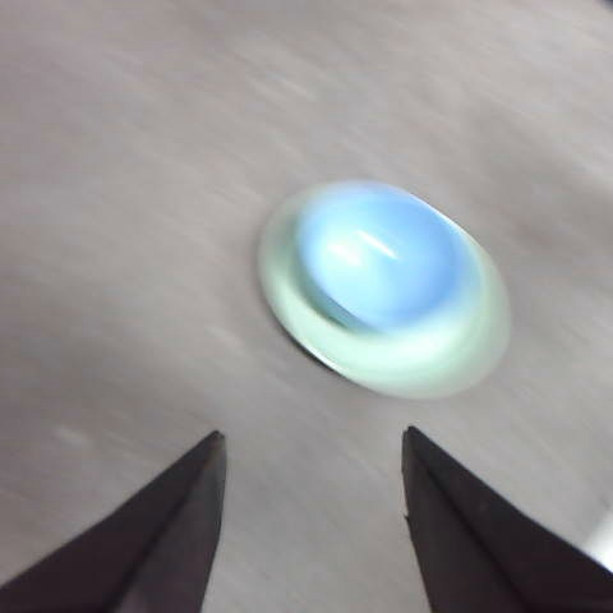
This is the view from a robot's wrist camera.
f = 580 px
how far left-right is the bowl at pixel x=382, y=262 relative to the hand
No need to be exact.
It comes to 58 mm right.

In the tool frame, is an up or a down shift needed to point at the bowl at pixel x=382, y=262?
Move the gripper down.

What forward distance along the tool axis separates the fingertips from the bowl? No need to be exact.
Roughly 391 mm ahead of the tips.

